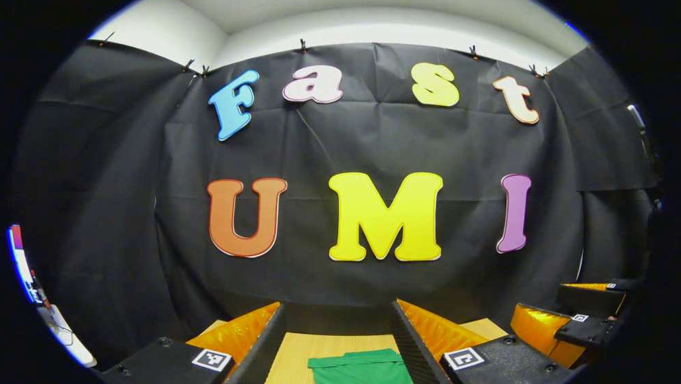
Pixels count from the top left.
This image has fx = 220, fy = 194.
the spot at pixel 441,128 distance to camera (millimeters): 658
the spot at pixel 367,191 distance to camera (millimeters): 639
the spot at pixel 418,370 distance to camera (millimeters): 62
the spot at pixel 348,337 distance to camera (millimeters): 609
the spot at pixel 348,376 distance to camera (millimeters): 387
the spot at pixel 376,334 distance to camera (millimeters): 610
